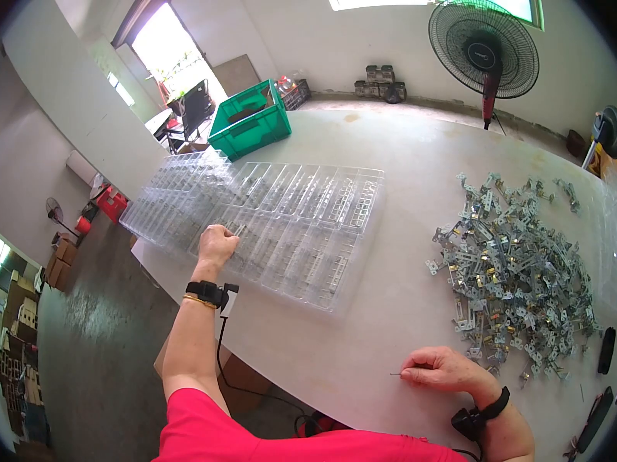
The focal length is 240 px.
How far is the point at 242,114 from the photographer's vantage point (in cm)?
114.3

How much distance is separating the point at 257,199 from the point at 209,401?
0.517 meters

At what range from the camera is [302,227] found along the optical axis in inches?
21.65

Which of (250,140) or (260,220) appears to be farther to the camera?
(250,140)

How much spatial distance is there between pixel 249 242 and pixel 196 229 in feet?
0.697

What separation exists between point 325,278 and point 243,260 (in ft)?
0.706

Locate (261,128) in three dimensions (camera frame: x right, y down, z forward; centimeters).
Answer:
(-17.7, -39.0, 83.3)

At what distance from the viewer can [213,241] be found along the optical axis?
17.39 inches

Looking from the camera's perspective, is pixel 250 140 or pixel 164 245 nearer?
pixel 164 245

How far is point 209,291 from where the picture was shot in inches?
15.47

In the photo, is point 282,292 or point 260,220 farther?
point 260,220

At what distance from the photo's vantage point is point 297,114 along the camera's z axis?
962mm

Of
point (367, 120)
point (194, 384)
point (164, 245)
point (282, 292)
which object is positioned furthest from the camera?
point (367, 120)

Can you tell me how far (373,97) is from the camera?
2430 mm

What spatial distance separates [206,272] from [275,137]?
0.655 m

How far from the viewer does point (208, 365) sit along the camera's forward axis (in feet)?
1.101

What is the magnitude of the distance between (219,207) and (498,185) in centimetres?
79.8

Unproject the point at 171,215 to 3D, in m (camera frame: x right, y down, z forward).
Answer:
(-0.404, -0.050, 0.618)

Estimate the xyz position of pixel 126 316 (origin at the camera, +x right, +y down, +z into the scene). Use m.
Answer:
(-1.927, 0.889, 1.847)

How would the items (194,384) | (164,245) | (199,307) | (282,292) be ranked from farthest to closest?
(164,245) → (282,292) → (199,307) → (194,384)

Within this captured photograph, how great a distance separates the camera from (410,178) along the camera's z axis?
58.3 cm

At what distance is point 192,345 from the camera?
320 millimetres

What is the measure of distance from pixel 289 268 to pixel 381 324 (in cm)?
21.8
